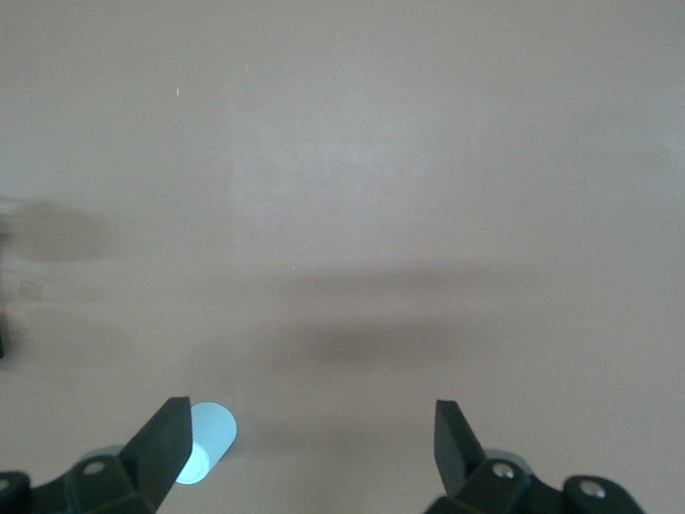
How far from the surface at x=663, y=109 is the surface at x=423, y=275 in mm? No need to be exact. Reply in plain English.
The direct distance between the surface at x=423, y=275 and the surface at x=663, y=109 works out to 358 mm.

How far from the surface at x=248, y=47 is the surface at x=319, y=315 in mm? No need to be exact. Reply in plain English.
The direct distance between the surface at x=319, y=315 and the surface at x=248, y=47 works out to 346 mm.

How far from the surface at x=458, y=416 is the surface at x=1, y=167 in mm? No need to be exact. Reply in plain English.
The direct distance between the surface at x=1, y=167 and the surface at x=458, y=416 works out to 642 mm.

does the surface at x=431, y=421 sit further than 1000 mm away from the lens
no

